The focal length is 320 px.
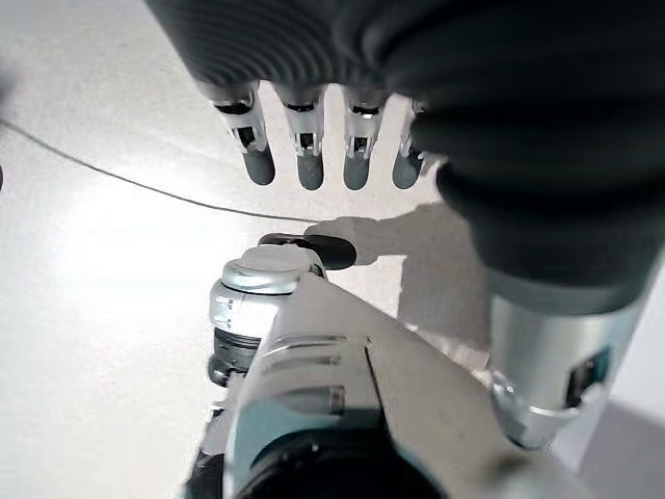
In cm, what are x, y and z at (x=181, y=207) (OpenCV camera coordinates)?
(-26.3, -12.2, 57.7)

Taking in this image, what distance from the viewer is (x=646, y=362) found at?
0.462 m

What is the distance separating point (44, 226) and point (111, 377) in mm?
307

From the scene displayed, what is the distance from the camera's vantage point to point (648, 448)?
16.68 inches

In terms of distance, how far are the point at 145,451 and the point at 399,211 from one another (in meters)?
0.716

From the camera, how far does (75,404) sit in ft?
2.126

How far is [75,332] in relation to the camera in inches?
24.35

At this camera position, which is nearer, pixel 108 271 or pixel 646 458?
pixel 646 458

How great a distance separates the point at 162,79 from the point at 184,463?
0.726m

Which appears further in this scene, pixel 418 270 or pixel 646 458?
pixel 418 270

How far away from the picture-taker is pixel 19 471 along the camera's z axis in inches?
26.65

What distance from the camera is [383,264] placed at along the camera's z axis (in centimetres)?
66.5

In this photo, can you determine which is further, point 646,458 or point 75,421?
point 75,421

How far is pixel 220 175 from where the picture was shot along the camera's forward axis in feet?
1.859

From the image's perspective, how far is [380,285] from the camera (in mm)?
670

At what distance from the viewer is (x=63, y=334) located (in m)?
0.619

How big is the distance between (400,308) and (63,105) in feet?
2.314

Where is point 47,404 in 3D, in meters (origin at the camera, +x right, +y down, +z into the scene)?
(-0.563, 0.260, 0.648)

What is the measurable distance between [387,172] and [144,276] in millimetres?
497

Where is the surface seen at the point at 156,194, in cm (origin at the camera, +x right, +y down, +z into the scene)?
(-30.4, -14.3, 57.2)

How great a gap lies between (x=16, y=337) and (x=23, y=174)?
0.308m
